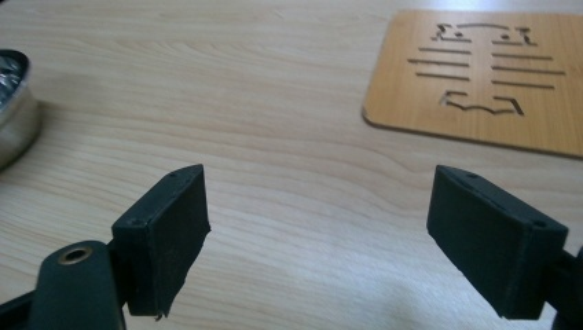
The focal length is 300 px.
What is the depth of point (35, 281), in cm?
16.8
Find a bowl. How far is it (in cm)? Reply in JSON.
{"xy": [14, 109], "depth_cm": 20.7}
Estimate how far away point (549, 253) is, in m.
0.062
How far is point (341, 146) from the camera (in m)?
0.191
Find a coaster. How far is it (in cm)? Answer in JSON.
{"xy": [481, 76], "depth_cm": 20.4}
